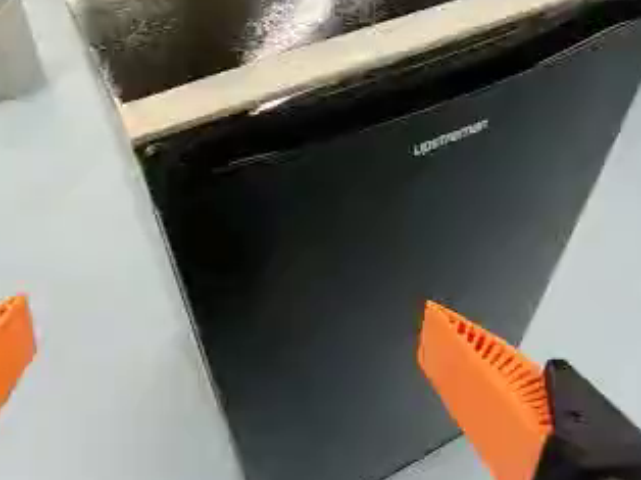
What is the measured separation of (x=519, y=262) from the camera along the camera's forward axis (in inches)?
24.74

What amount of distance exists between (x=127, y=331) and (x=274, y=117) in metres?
0.948

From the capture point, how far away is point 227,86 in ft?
1.128

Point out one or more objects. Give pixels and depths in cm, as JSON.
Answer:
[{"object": "pale strip", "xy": [368, 56], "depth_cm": 36.8}, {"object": "fridge", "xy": [376, 276], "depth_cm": 48.5}]

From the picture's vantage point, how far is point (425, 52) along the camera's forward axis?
1.249 feet

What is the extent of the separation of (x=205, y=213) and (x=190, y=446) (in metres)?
0.768

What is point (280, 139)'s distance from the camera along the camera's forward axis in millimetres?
328

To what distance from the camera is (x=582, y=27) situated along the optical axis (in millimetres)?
423

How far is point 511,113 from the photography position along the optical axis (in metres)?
0.428

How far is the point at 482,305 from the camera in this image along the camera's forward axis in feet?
2.139

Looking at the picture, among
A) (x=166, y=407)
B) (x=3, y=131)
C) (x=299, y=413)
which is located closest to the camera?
(x=299, y=413)

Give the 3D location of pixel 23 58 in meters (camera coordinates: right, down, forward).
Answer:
(-1.268, -0.779, 1.858)

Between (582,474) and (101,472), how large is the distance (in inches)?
39.07

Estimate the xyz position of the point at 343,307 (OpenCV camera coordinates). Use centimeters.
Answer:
(2.0, 6.4, 49.2)

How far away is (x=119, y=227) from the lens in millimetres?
1359

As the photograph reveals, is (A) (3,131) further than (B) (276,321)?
Yes

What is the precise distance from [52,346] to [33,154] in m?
0.891

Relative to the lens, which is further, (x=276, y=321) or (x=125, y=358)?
(x=125, y=358)
